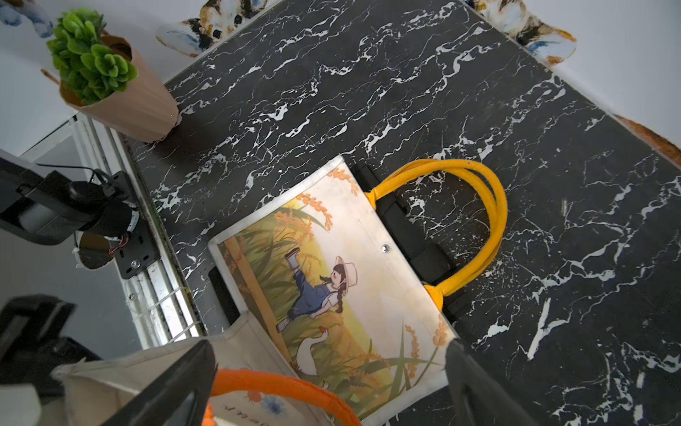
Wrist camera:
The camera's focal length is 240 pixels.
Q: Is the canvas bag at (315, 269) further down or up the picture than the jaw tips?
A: Up
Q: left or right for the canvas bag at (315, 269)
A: Left
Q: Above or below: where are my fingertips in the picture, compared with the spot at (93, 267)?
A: Below
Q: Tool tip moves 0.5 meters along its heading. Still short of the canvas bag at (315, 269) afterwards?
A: No
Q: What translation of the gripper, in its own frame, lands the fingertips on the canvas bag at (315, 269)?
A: 0.025 meters to the left; 0.139 meters down; 0.223 meters forward
